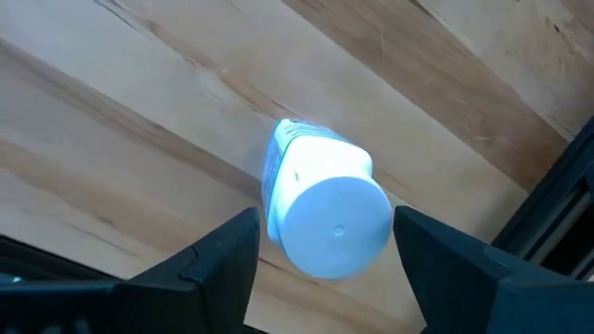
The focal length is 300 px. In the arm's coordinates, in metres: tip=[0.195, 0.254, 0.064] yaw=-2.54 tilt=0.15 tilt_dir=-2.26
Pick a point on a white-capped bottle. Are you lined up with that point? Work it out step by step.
White-capped bottle: at (320, 209)
Spot straight below the gripper: (332, 218)
Error right in the image ≈ -0.008 m
Error up in the image ≈ 0.011 m
Image right, in the arm's axes = (cos(yaw), sin(yaw)) = (cos(-2.54), sin(-2.54)) = (-0.824, -0.566)
Image up, in the arm's axes = (-sin(yaw), cos(yaw)) = (0.566, -0.824)
Move = error right · image right + error up · image up = -0.008 · (-0.824, -0.566) + 0.011 · (0.566, -0.824) = (0.013, -0.005) m
New position = tip + move = (0.195, 0.254) + (0.013, -0.005) = (0.208, 0.249) m
Length of the move = √(0.013² + (-0.005)²) = 0.014 m
Lined up (within 0.02 m)? 0.014 < 0.02, so yes
